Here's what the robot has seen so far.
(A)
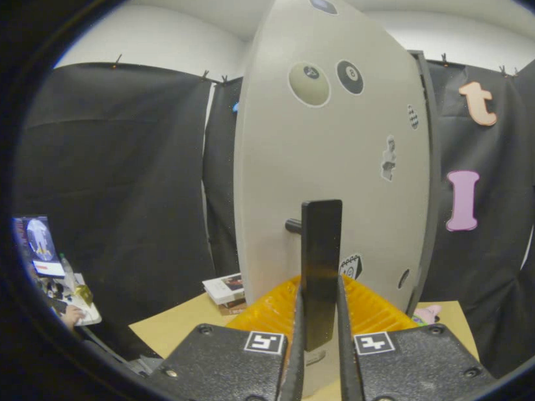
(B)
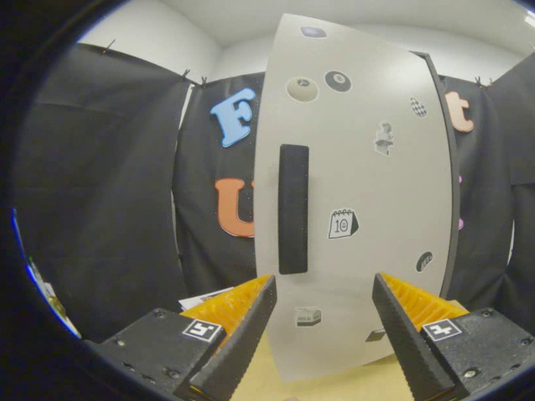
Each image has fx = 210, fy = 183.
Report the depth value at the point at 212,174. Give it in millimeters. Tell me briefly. Estimated at 1027 millimetres.
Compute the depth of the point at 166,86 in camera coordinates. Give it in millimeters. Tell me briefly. About 949 millimetres from the camera.
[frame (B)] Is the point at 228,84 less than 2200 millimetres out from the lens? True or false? True.
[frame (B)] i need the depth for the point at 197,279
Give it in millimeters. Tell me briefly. Close to 1022 millimetres.
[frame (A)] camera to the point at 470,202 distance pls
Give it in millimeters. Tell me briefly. 589 millimetres or so.
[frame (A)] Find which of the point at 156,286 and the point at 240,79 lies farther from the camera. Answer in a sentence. That's the point at 240,79.
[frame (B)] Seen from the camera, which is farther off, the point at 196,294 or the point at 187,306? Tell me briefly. The point at 196,294, I'd say.
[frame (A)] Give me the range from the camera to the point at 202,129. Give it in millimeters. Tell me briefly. Estimated at 1205 millimetres.
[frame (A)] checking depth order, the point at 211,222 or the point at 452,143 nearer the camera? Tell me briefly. The point at 452,143.
